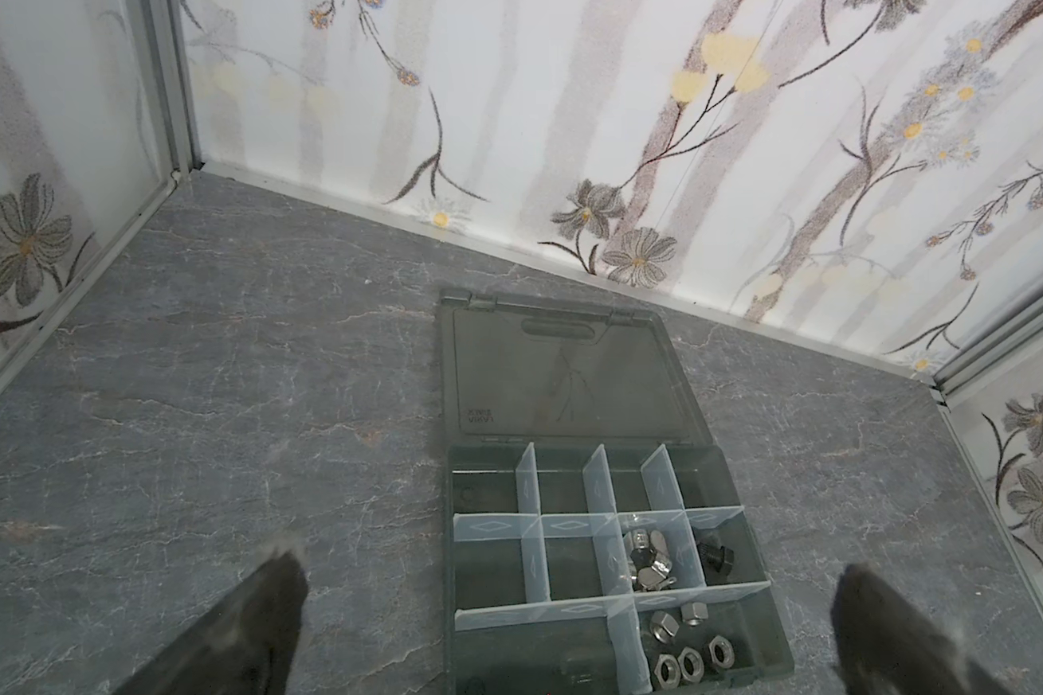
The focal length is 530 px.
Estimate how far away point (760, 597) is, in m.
0.499
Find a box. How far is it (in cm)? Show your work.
Pixel: (583, 452)
Opposite edges: (445, 509), (740, 504)
Size in the image = sqrt((740 - 445)^2 + (509 - 504)^2) = 295 px
Physical size ≈ 29.6 cm
Distance = focal length * physical size / size in the image = 530 * 29.6 / 295 = 53.2 cm
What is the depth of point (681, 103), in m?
0.626
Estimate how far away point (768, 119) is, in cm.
64.1
